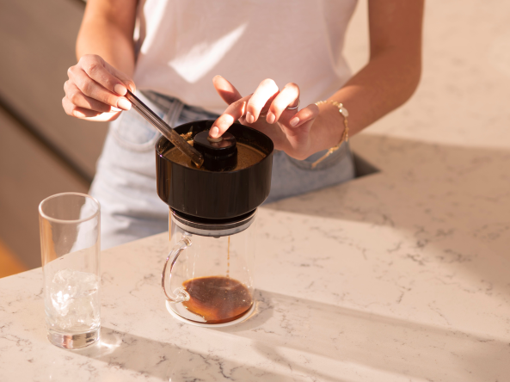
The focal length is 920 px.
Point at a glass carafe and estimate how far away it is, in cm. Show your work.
Position in the image: (210, 268)
Edges: (205, 323), (213, 222)
Size in the image = √((213 - 205)² + (323 - 222)²) = 101 px
Real size ≈ 10.1 cm
Distance = focal length · real size / size in the image = 920 · 10.1 / 101 = 92.0 cm
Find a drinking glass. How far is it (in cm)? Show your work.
Position in the image: (71, 268)
Edges: (68, 193), (73, 348)
Size in the image = √((73 - 68)² + (348 - 193)²) = 155 px
Real size ≈ 14.3 cm
Distance = focal length · real size / size in the image = 920 · 14.3 / 155 = 84.9 cm
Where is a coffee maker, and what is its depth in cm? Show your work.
Position in the image: (212, 222)
Edges: (205, 325), (212, 120)
Size in the image = √((212 - 205)² + (325 - 120)²) = 205 px
Real size ≈ 19.3 cm
Distance = focal length · real size / size in the image = 920 · 19.3 / 205 = 86.6 cm
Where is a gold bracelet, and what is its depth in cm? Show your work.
Position in the image: (342, 136)
Edges: (313, 169), (341, 103)
Size in the image = √((341 - 313)² + (169 - 103)²) = 72 px
Real size ≈ 8.1 cm
Distance = focal length · real size / size in the image = 920 · 8.1 / 72 = 103.5 cm
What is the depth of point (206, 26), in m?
1.126
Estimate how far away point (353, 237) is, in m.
1.053
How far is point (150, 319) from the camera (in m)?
0.900
